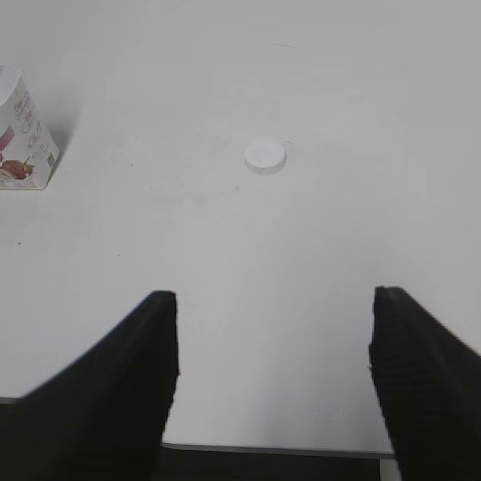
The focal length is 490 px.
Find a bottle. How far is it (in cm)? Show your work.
Position in the image: (9, 145)
Endpoints: (9, 67), (9, 188)
Size in the image = 188 - 67 = 121 px
Physical size ≈ 10.7 cm
Depth = focal length · physical size / size in the image = 490 · 10.7 / 121 = 43.3 cm
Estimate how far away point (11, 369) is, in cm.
35.5
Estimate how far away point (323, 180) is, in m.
0.461
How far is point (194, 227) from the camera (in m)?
0.428
